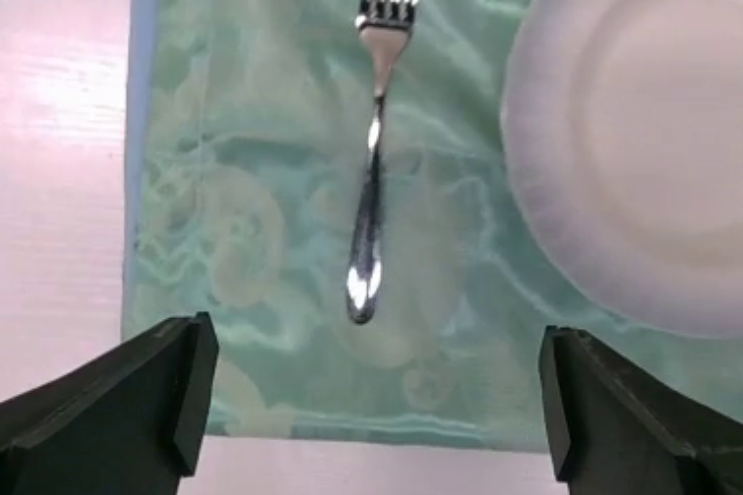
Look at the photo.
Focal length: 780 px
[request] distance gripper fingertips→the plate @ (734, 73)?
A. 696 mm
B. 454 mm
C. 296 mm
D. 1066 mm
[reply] C
